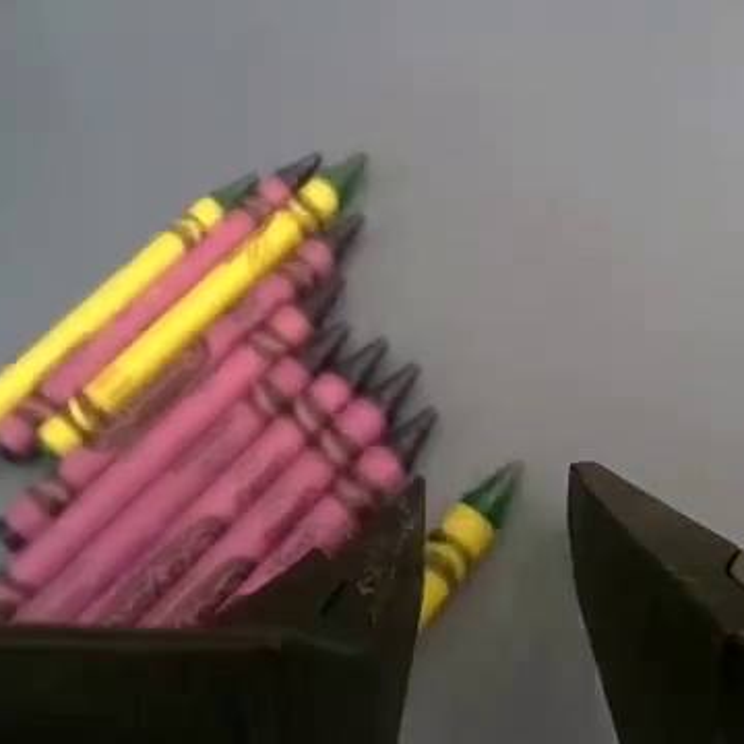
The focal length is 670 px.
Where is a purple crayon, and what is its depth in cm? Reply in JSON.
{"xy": [356, 430], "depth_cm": 11.8}
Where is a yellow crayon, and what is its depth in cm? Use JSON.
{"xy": [139, 362], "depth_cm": 12.9}
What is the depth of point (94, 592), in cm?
10.7
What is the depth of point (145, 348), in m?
0.130
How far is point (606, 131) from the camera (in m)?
0.159
